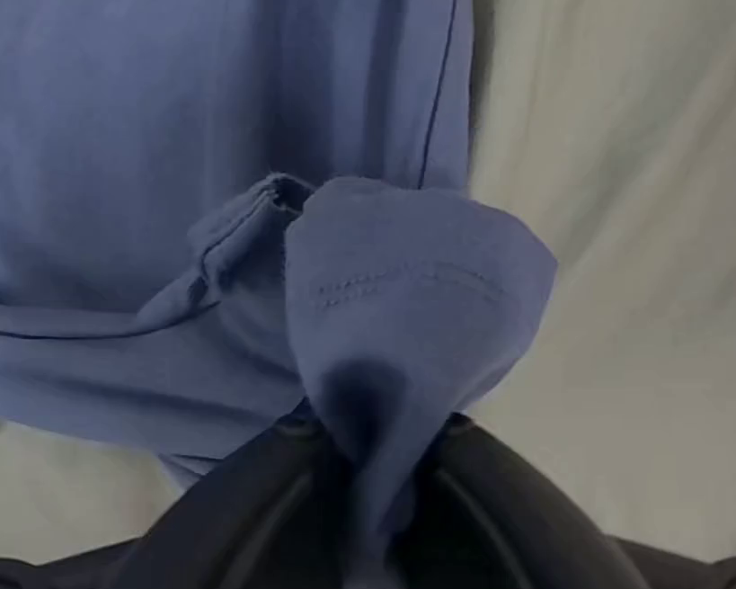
Between the point at <131, 95> and the point at <527, 134>, what's closest to the camera?
The point at <527, 134>
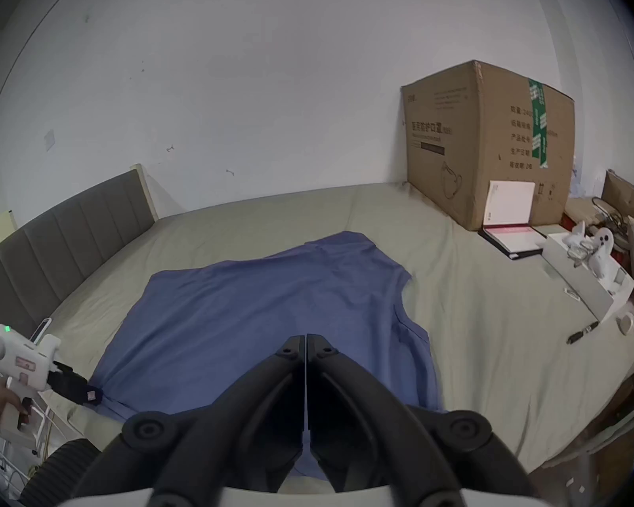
Between the point at <489, 266> and the point at <320, 134>, what's closest to the camera?
The point at <489, 266>
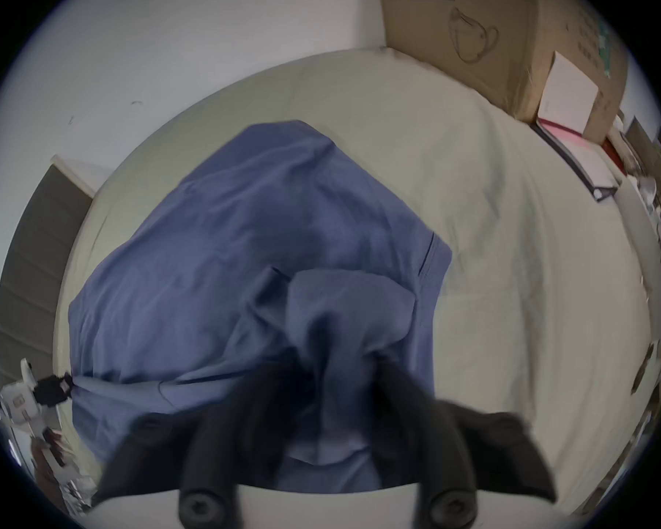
Between the point at <418, 108> and the point at <329, 265>, what's closest to the camera?
The point at <329, 265>
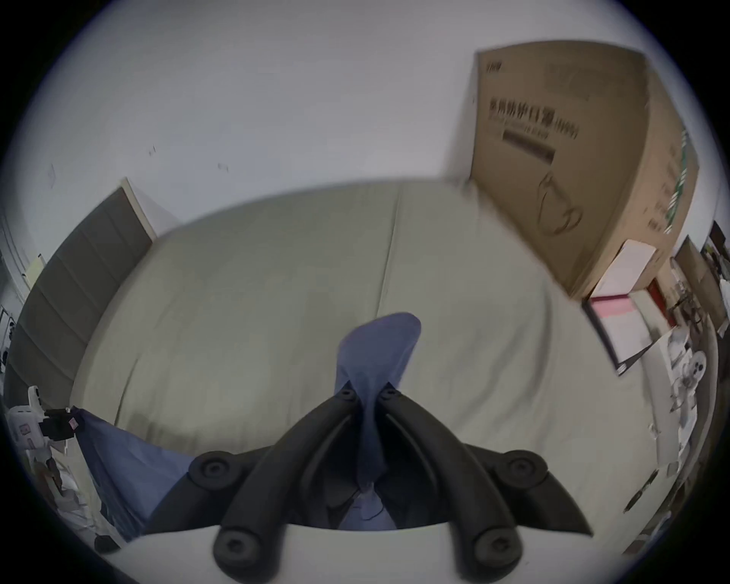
Between the point at <374, 219> and the point at <340, 415>, what's closest to the camera?
The point at <340, 415>
